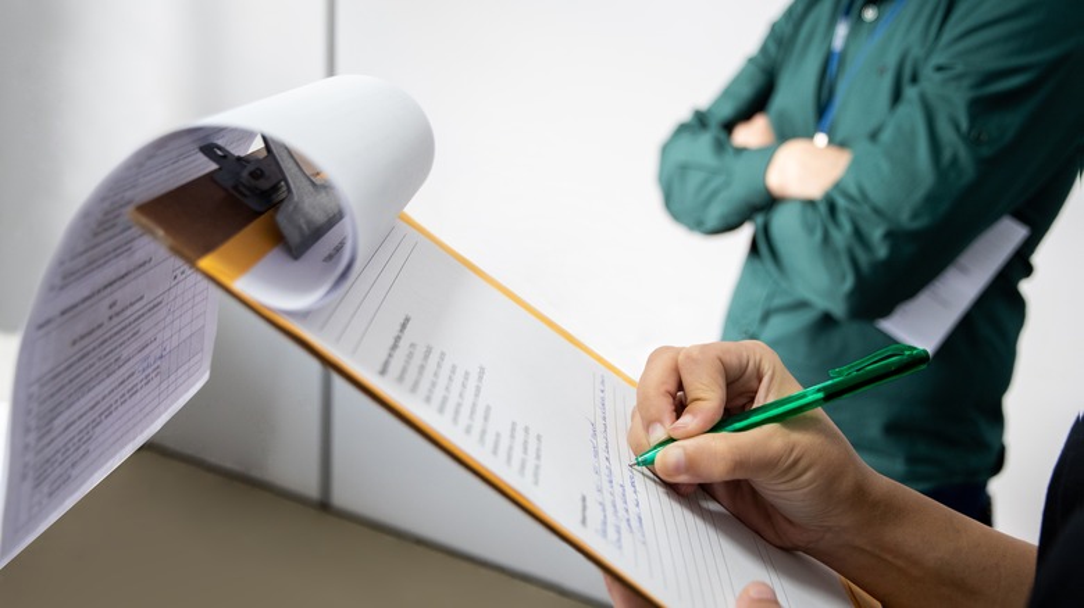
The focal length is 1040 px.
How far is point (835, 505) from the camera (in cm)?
64.2
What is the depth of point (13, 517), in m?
0.452
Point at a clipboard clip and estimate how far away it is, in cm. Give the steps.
Pixel: (278, 190)
Edges: (206, 143), (330, 228)
Apparent size = sqrt((330 - 206)^2 + (228 - 143)^2) = 150 px
Actual size: about 7.5 cm
Depth = focal length * actual size / apparent size = 1040 * 7.5 / 150 = 52.0 cm
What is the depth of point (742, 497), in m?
0.675
